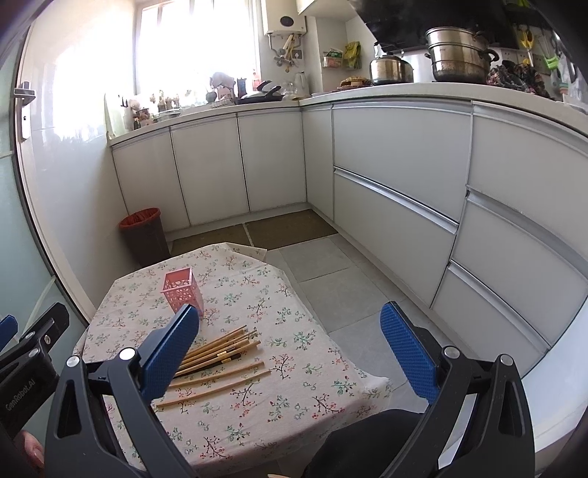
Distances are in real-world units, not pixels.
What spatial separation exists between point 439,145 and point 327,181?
29.93 inches

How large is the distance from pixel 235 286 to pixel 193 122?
1023 millimetres

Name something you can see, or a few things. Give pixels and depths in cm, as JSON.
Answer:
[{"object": "small table", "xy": [294, 367], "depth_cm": 37.8}]

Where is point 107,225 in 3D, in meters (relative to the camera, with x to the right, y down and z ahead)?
(-0.943, -0.092, 0.884)

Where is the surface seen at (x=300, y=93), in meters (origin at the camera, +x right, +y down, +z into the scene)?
(0.081, -1.163, 1.478)

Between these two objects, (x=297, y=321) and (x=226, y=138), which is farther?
(x=226, y=138)

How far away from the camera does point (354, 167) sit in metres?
0.93

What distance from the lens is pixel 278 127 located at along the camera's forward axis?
1.26 meters

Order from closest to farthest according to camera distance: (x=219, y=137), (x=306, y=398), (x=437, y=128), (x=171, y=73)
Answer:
(x=306, y=398), (x=437, y=128), (x=219, y=137), (x=171, y=73)

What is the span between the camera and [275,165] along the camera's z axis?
4.504 feet

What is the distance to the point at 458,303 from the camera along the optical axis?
52.8 centimetres

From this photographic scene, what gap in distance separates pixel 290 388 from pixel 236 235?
3.771ft

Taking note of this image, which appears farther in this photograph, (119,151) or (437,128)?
(119,151)

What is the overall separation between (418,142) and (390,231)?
0.36 metres

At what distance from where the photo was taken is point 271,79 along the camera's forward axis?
152.7 cm

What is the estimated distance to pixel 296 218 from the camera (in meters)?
1.53

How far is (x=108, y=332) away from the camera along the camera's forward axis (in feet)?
1.42

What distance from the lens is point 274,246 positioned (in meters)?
1.25
